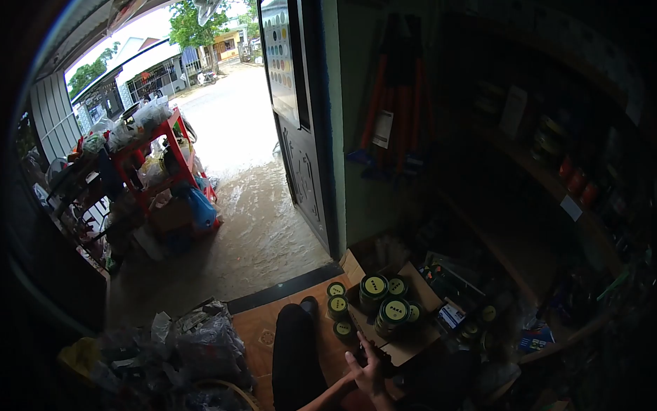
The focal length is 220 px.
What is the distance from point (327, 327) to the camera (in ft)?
3.260

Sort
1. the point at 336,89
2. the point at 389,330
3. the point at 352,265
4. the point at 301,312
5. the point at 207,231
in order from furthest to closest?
the point at 207,231 → the point at 352,265 → the point at 389,330 → the point at 301,312 → the point at 336,89

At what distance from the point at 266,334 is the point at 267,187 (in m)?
1.274

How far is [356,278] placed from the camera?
1016mm

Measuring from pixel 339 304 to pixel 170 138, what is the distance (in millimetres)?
1361

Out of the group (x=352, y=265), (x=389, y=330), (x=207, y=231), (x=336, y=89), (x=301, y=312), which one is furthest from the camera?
(x=207, y=231)

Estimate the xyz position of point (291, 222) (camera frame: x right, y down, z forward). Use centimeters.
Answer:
(-27.7, 12.4, 158.7)

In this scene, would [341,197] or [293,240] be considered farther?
[293,240]

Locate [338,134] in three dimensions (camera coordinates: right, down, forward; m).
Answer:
(0.030, -0.230, 0.673)

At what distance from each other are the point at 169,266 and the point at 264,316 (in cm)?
96.5

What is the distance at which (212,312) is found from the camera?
3.228 ft

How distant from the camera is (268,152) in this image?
7.743 feet

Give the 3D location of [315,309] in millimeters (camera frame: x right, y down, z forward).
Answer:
(-74, 549, 1055)

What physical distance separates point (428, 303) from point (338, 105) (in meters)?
0.806

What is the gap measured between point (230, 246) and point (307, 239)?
0.585 metres

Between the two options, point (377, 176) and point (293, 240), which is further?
point (293, 240)

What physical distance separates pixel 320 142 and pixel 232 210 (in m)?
1.246

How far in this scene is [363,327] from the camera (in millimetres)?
806

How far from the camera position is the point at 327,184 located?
2.970ft

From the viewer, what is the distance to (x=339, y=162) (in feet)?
2.424

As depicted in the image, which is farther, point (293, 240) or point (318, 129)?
point (293, 240)

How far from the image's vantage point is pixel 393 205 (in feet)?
3.217

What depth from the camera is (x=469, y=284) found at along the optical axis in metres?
0.726
